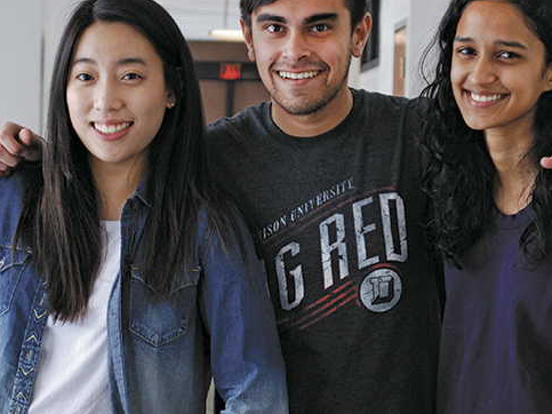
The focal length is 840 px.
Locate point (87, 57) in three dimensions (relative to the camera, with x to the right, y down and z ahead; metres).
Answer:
(-0.31, -0.25, 1.39)

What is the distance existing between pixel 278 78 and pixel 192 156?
25 cm

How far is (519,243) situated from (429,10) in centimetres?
504

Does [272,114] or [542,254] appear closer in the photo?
[542,254]

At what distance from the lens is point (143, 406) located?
1346 millimetres

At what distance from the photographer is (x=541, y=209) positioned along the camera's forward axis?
1.32 m

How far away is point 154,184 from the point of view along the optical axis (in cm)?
142

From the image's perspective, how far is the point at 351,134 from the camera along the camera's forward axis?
5.25ft

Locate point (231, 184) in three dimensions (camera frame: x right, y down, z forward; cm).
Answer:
(-8, -4, 158)

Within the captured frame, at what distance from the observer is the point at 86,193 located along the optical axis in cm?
143

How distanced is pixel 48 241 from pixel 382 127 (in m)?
0.67

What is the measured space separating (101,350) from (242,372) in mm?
229

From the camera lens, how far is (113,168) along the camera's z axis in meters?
1.46

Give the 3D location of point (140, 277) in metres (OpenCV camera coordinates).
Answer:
(-0.22, 0.11, 1.37)

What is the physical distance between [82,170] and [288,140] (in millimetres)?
390

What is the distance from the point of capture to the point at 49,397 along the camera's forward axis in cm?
133

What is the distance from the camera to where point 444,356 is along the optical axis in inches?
57.7

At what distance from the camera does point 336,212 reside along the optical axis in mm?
1526

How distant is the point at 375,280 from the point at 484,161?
29cm
